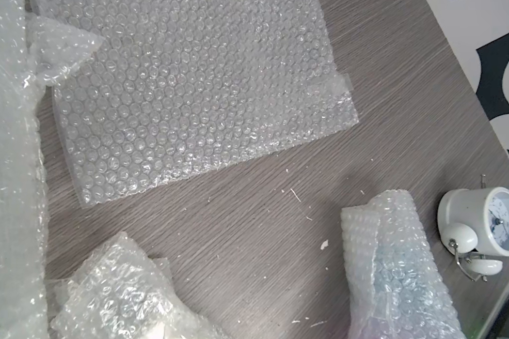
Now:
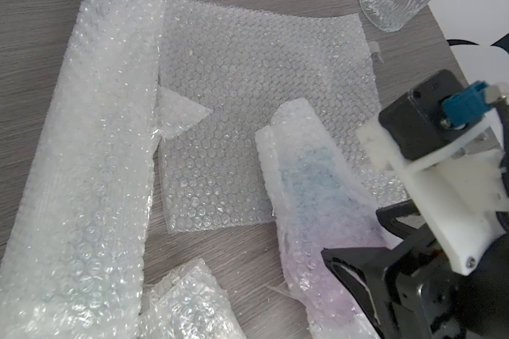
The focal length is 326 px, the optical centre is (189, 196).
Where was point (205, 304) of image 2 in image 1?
[132, 288]
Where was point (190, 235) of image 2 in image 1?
[113, 203]
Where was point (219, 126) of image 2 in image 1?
[132, 61]
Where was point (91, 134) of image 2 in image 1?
out of view
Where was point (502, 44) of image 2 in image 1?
out of view
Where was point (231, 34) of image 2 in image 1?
out of view
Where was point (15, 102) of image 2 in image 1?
out of view
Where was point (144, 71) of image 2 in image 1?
out of view
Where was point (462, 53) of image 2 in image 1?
out of view
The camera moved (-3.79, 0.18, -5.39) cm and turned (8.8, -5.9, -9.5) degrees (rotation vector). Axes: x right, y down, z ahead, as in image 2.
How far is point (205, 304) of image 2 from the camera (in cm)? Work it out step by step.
Match in image 1: (132, 288)
Lens distortion: small, but non-square pixels can throw off triangulation
Depth by eye ≈ 24.7 cm
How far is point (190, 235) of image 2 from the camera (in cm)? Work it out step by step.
Match in image 1: (113, 203)
Lens distortion: small
Corrected for the turn = (113, 203) rotated by (-8.8, 5.9, 9.5) degrees = (143, 243)
Disparity in x = 143 − 190 = -47 px
Pixels from centre = 143 − 189 = -46 px
Depth = (focal length × move right − pixels from centre × move ahead) / disparity = (326 × (-3.79) − (-46) × (-5.39)) / (-47) = (-1235.54 − 247.94) / (-47) = -1483.48 / (-47) = 31.6 cm
